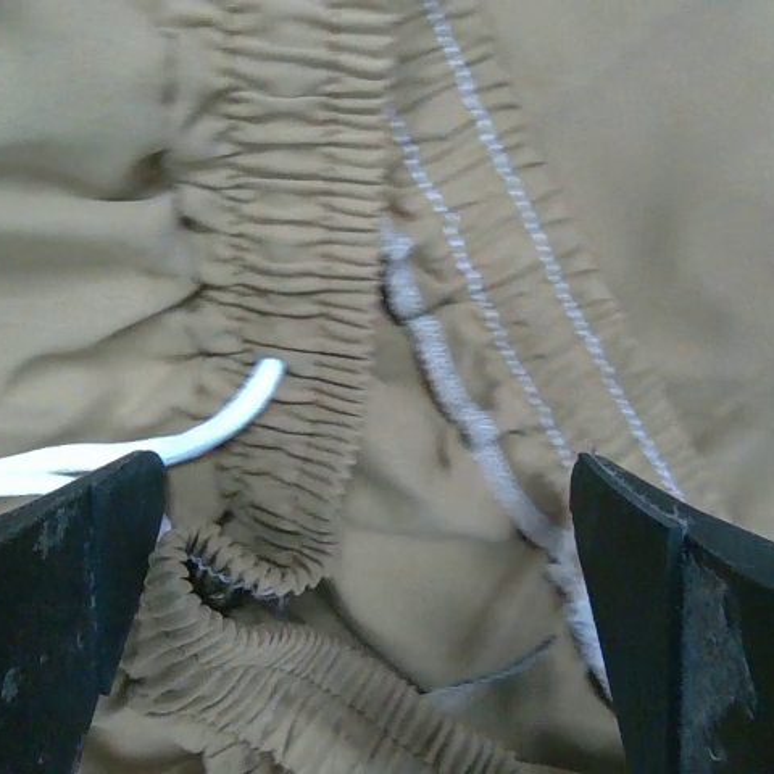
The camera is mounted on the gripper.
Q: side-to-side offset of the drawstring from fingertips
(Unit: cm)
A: Left 7.0 cm.
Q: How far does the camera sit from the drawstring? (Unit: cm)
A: 14.3 cm.
